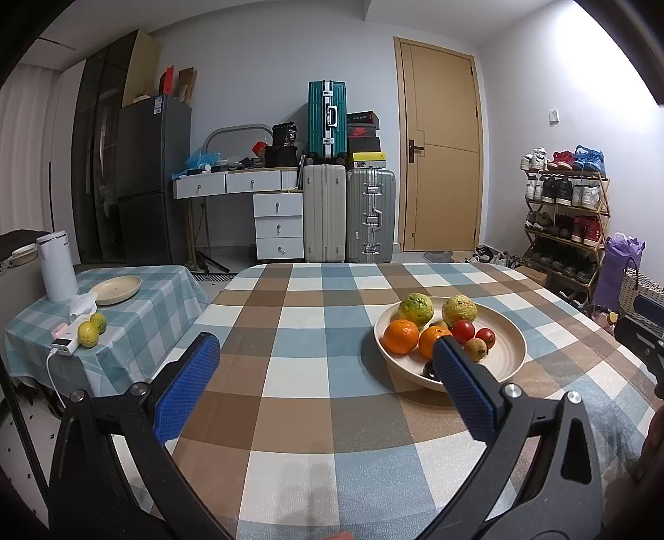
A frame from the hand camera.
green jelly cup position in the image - not visible
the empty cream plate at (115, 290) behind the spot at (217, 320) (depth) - 0.3m
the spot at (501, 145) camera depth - 2.2m
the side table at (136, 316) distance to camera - 0.6m
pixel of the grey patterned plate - no grey patterned plate in view
